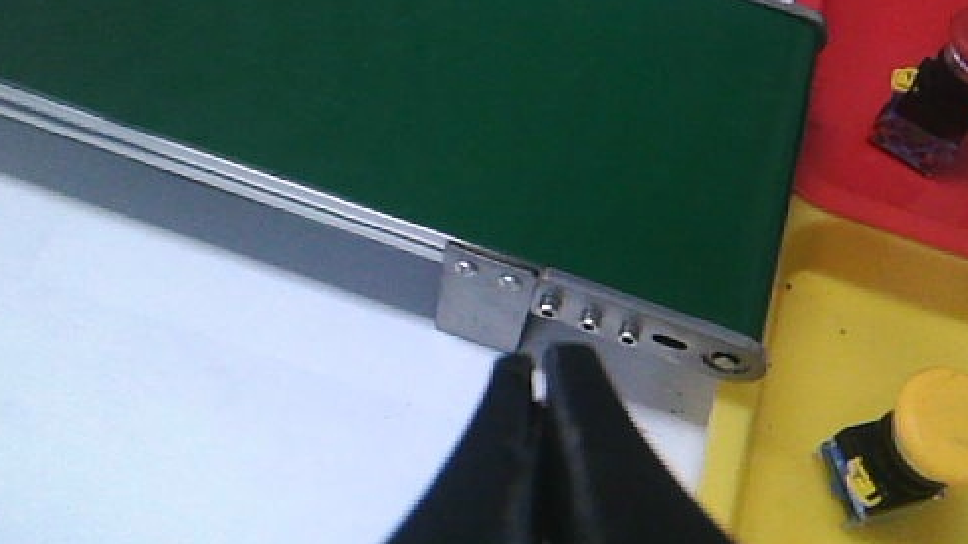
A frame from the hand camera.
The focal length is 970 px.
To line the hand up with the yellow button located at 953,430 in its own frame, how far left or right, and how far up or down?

The in-plane displacement from the gripper axis to the yellow button located at 953,430 amounts to 0.125 m to the right and 0.115 m down.

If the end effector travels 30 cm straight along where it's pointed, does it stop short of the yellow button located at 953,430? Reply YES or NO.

NO.

